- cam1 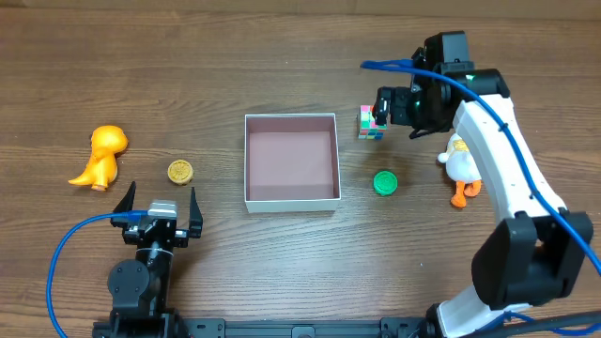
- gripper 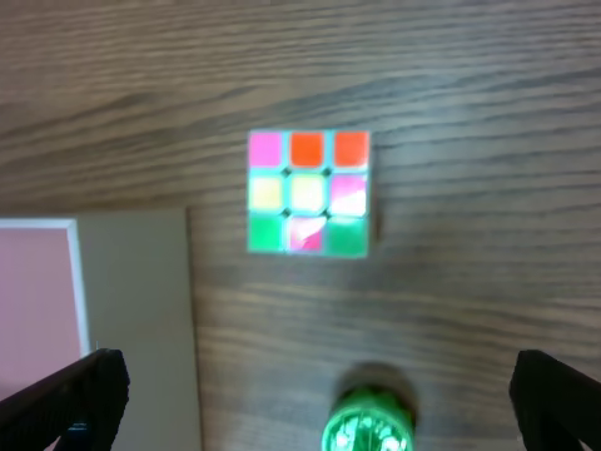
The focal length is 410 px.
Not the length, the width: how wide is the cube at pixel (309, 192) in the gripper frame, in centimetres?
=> The physical width of the cube at pixel (309, 192) in the gripper frame comes out to 5.5 cm.
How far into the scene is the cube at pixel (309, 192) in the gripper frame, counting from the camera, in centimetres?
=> Along the camera's viewing axis, the cube at pixel (309, 192) in the gripper frame is 17.9 cm out.
